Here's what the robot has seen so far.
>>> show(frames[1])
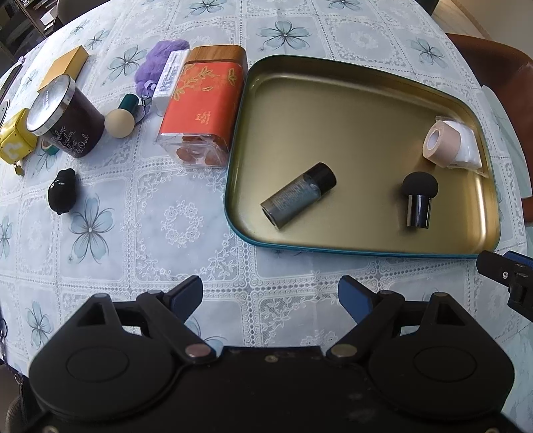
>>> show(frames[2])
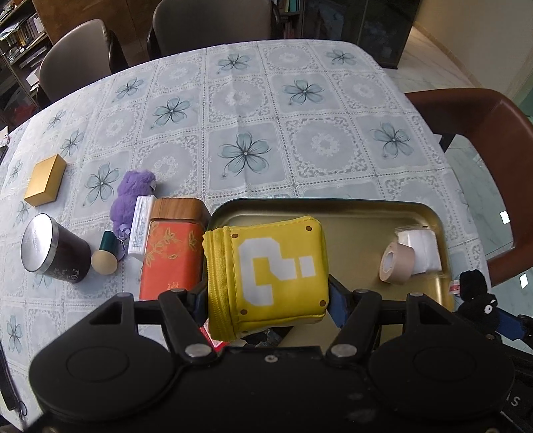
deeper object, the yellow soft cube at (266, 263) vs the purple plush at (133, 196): The purple plush.
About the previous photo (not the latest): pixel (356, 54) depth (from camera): 11.1 inches.
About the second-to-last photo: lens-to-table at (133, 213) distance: 9.4 inches.
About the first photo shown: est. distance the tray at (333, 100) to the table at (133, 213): 10.1 inches.
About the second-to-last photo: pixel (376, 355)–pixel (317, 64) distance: 11.1 inches.
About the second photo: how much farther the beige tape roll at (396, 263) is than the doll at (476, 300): 4.6 inches.
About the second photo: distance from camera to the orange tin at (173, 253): 9.4 inches.
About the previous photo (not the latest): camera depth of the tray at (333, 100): 10.2 inches.
